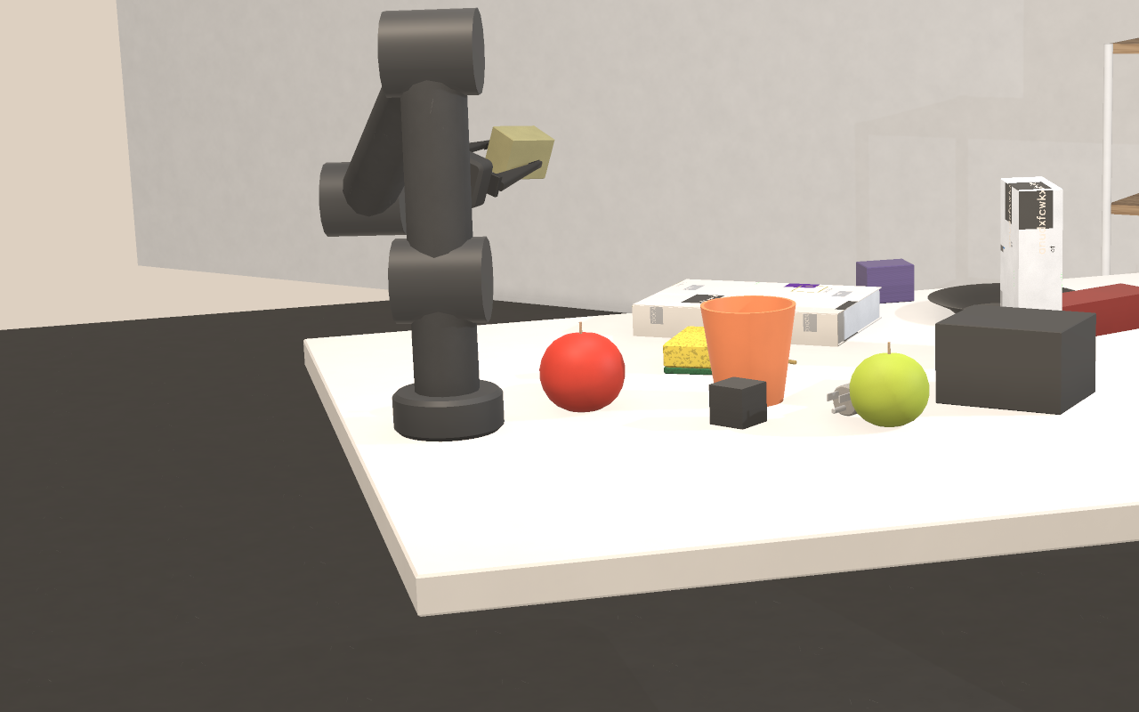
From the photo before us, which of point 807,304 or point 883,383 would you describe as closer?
point 883,383

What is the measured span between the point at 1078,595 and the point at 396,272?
217.4 centimetres

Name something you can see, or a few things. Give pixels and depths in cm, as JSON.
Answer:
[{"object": "book", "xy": [813, 311], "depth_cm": 214.8}, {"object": "box", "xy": [1030, 243], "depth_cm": 197.5}]

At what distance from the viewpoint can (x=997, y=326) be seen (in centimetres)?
185.3

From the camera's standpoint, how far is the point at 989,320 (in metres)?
1.876

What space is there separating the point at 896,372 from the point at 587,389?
271 mm

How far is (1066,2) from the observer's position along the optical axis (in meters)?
5.333

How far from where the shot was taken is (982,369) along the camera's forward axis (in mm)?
1862

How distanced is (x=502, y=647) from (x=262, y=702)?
16.55 inches

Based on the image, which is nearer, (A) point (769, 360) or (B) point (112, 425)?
(A) point (769, 360)

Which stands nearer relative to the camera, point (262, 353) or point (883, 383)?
point (883, 383)

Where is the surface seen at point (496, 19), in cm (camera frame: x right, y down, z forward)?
(-21.5, -99.7, 638.1)

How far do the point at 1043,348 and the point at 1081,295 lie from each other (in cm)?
35.6

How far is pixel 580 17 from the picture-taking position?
20.351ft

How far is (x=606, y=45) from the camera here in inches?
242.87

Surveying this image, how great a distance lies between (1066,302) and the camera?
2.134 meters

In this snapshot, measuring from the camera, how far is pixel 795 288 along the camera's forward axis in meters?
2.276

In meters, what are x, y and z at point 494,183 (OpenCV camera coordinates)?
(-0.078, -0.180, 2.248)
